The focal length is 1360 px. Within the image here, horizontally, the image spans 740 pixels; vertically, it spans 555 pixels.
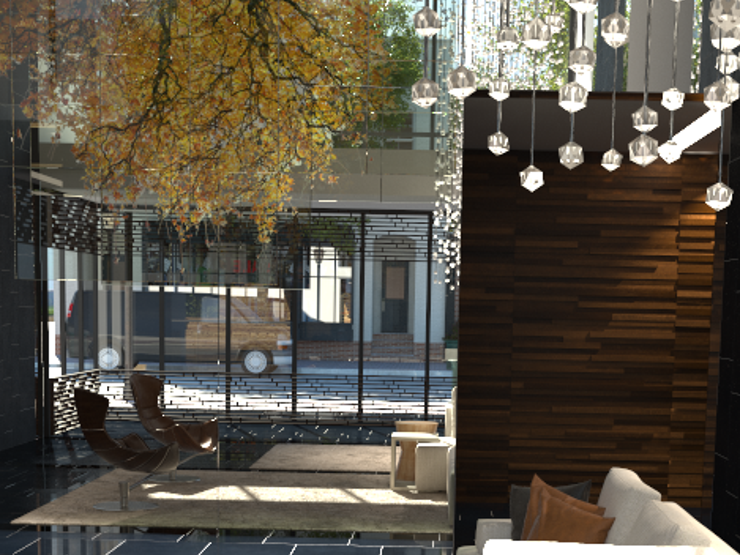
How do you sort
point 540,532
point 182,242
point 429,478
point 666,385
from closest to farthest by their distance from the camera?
point 540,532
point 182,242
point 429,478
point 666,385

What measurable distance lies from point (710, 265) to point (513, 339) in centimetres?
166

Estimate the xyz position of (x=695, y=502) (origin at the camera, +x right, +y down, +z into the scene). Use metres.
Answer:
(2.63, 1.80, 10.77)

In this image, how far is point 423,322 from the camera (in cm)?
799

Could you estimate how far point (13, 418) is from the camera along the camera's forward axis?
809cm

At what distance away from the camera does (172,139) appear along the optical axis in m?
7.15

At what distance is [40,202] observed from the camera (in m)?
7.18

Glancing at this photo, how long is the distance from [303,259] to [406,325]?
2.32 ft

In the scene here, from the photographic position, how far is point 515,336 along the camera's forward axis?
1088cm

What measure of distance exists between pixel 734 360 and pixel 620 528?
8.15 ft

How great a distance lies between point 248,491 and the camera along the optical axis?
316 inches

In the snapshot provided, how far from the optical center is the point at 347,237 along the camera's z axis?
802 cm

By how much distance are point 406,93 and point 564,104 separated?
15.8 feet

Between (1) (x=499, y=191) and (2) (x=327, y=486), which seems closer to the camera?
(2) (x=327, y=486)

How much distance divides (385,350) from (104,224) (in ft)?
5.94

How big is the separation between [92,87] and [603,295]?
5008 millimetres

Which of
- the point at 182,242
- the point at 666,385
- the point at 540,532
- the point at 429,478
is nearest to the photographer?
the point at 540,532

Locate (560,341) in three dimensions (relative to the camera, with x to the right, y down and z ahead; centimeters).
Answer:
(152, 51, 1086)

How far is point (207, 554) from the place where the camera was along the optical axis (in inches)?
316

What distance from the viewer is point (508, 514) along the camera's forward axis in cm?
1022

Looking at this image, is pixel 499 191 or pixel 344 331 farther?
pixel 499 191

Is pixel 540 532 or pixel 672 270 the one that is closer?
pixel 540 532

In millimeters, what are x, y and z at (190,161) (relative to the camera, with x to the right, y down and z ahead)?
(-913, -574, 7146)
